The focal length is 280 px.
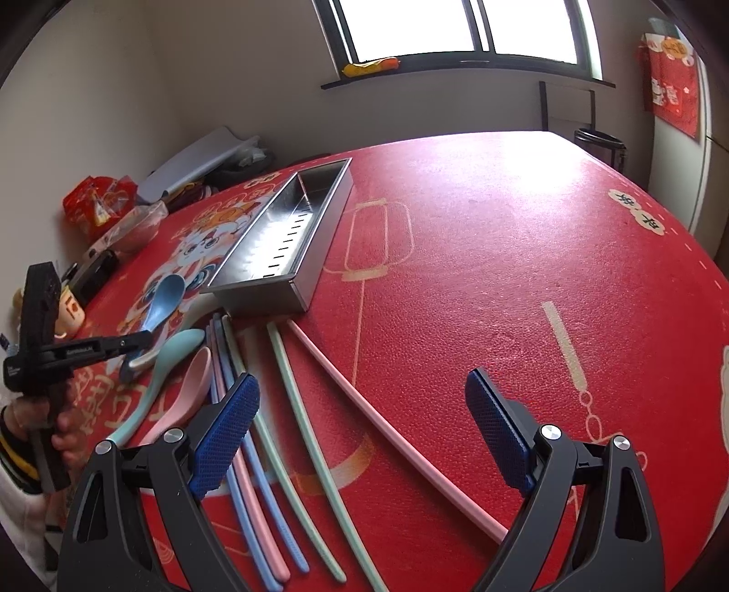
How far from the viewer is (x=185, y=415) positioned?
0.525ft

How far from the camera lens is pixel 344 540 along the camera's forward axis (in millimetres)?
99

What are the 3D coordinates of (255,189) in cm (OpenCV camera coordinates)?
(-22.6, -24.8, 55.4)

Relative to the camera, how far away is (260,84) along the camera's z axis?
3.205 ft

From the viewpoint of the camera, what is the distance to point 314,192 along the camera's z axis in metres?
0.420

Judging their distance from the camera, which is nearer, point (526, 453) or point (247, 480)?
point (526, 453)

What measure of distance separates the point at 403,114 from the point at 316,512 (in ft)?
4.498

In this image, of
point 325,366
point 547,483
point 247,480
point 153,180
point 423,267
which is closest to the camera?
point 547,483

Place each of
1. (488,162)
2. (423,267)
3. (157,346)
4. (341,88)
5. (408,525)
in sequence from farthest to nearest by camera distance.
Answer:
(341,88) → (488,162) → (157,346) → (423,267) → (408,525)

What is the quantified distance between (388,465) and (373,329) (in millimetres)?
94

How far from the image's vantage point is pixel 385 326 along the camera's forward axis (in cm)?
19.2

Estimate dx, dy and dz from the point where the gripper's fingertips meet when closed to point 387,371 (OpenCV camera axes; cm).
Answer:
(1.6, 0.5, 3.7)

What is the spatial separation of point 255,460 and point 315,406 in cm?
5.0

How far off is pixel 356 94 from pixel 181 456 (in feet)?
4.489

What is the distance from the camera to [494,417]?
83 millimetres

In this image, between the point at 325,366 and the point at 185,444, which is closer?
the point at 185,444

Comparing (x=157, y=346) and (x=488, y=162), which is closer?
(x=157, y=346)

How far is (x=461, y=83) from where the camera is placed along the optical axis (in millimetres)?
916

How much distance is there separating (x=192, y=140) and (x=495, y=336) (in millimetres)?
1666

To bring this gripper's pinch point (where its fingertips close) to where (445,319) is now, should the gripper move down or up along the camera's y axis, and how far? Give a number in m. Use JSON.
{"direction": "up", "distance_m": 0.025}

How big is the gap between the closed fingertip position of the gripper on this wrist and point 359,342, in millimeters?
59

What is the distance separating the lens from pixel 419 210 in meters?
0.297

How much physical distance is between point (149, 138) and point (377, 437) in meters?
1.479

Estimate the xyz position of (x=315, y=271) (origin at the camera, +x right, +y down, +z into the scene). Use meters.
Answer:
(-0.038, -0.028, 0.243)

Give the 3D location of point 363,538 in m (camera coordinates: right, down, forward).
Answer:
(0.002, 0.111, 0.099)

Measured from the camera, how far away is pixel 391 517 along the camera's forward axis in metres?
0.105

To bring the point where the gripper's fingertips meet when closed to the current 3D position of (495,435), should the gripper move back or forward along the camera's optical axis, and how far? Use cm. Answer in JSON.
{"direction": "back", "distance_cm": 4.9}
